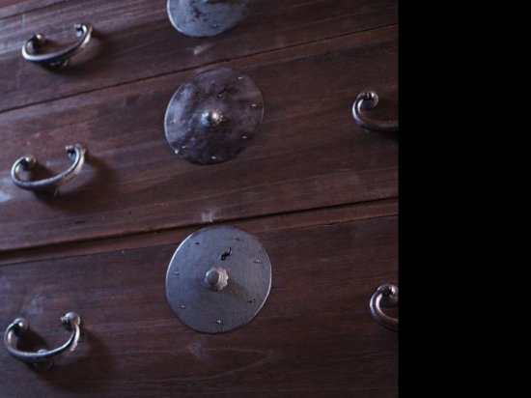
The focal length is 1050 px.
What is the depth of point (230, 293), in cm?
121.6
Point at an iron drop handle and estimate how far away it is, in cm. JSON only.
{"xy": [42, 354], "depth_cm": 125.4}
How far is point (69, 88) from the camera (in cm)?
141.6
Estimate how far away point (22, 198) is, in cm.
138.5
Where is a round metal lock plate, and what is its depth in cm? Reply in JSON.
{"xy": [218, 279], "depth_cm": 121.0}
